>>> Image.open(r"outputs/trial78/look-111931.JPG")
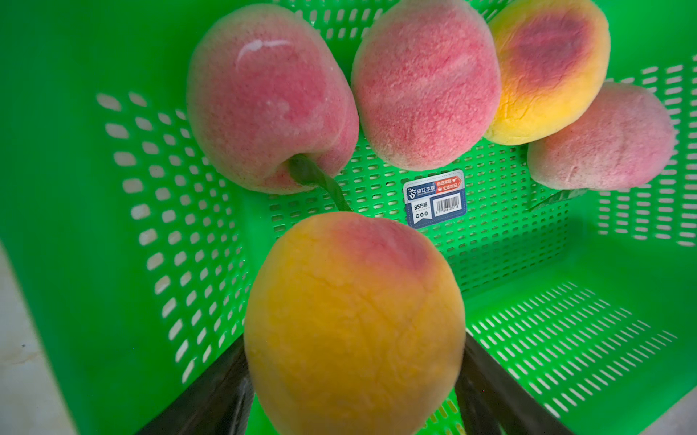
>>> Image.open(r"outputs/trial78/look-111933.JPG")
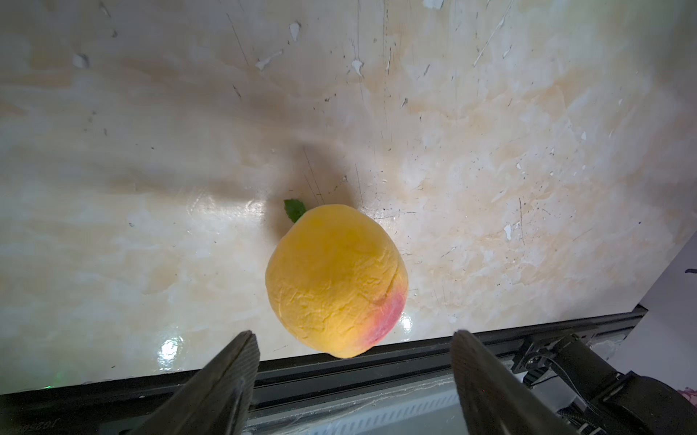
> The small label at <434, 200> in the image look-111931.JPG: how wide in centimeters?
Approx. 3.4 cm.
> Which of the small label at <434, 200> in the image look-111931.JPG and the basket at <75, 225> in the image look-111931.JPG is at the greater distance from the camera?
The small label.
